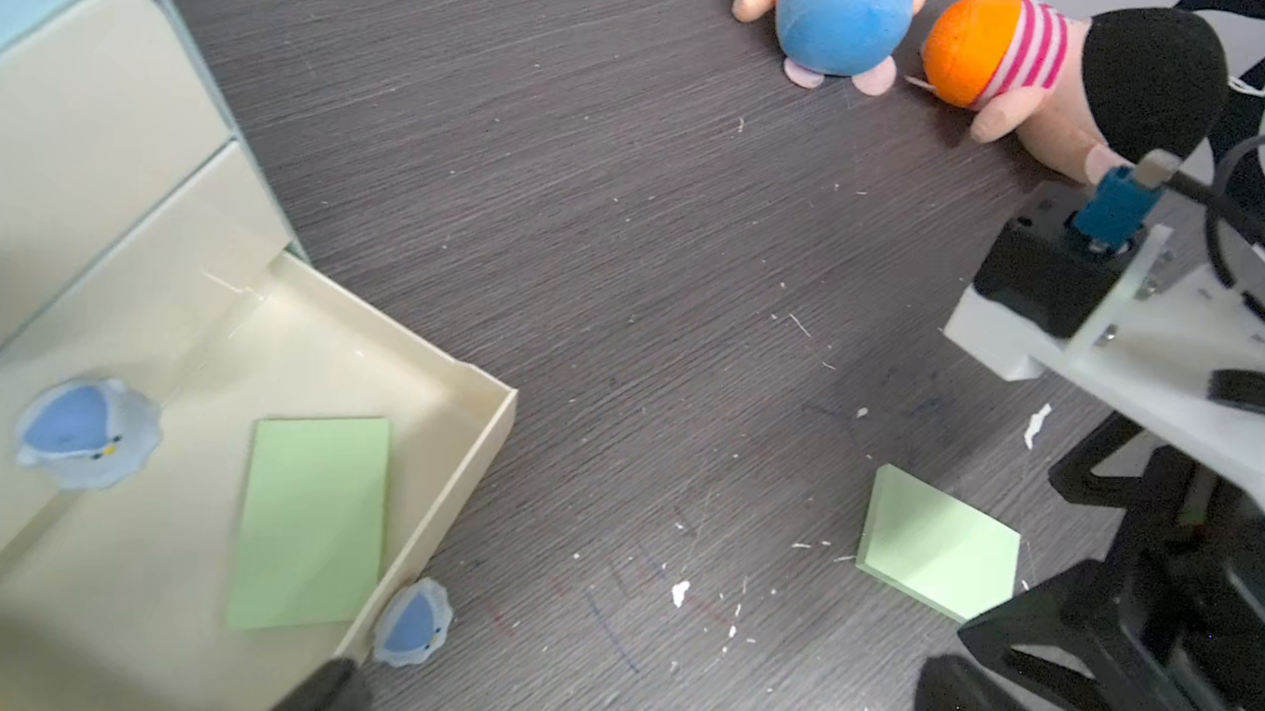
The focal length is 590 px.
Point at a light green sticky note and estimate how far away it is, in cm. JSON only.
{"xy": [935, 546], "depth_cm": 29.6}
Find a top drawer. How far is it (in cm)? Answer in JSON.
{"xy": [3, 182], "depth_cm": 12.8}
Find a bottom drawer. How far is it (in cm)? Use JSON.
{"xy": [85, 680], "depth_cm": 21.2}
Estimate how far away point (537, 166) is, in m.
0.342
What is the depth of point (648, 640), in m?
0.256
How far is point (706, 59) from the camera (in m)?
0.407
